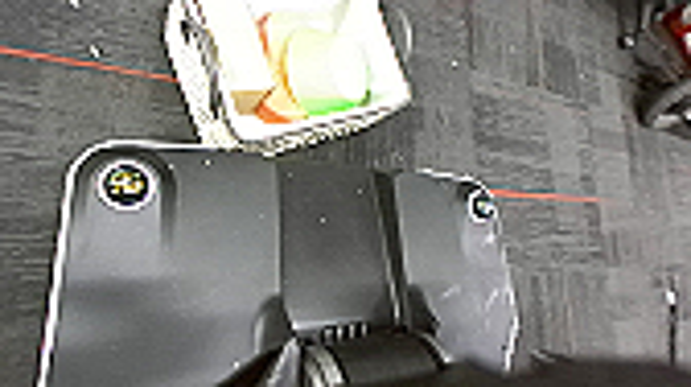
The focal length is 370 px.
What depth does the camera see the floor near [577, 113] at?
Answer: ~1399 mm
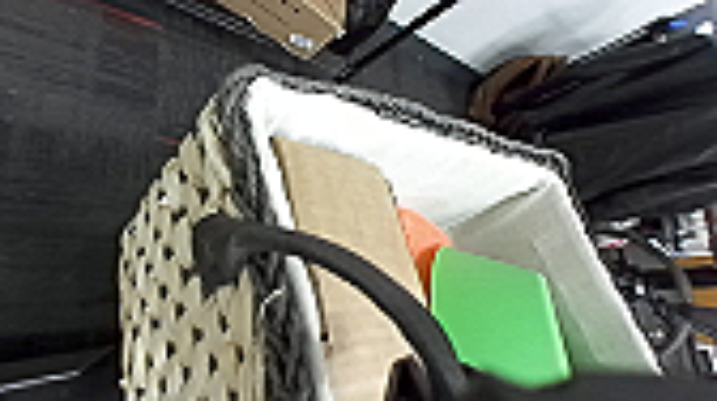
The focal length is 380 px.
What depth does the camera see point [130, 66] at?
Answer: ~774 mm
